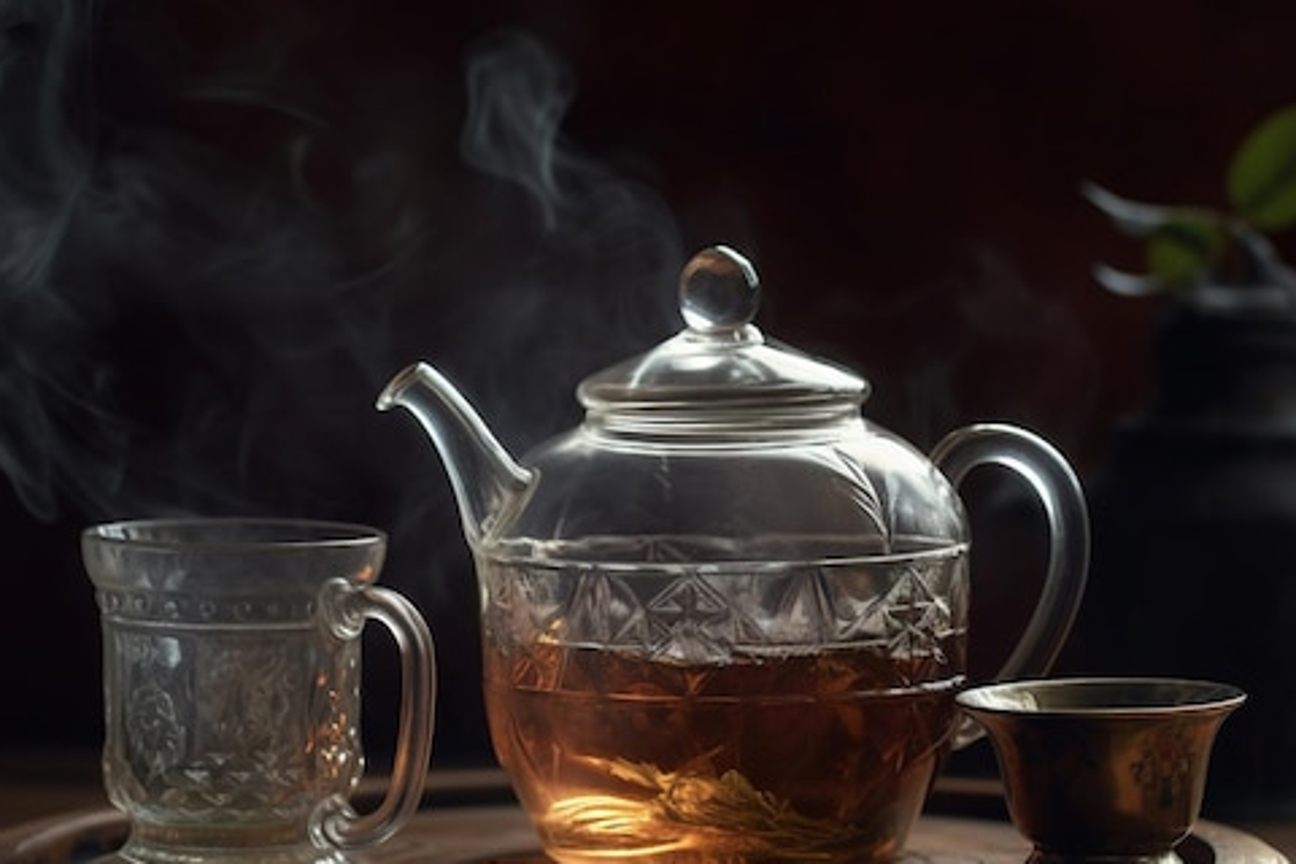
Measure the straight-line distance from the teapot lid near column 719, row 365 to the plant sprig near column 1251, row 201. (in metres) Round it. 0.3 m
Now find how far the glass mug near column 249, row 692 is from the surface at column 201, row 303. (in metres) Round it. 0.4 m
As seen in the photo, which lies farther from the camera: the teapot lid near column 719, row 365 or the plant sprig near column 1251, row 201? The plant sprig
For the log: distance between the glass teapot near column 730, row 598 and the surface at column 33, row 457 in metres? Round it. 0.4 m
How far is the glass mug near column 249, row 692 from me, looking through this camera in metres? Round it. 1.1 m
